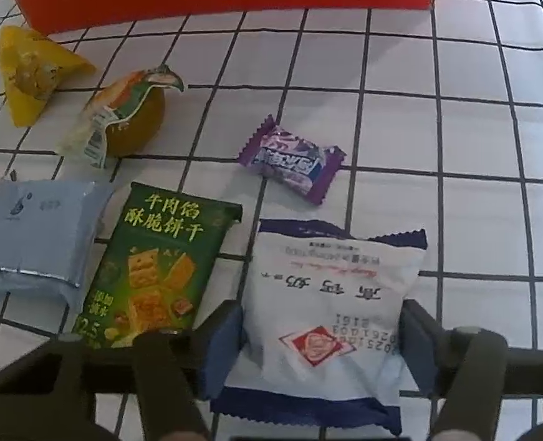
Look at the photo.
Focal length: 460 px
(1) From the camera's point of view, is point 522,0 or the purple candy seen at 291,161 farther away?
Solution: point 522,0
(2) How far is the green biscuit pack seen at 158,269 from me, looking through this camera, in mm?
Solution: 180
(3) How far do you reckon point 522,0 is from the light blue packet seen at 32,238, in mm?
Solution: 314
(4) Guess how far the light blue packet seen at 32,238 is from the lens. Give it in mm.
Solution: 188
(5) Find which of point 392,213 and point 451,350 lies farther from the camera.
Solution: point 392,213
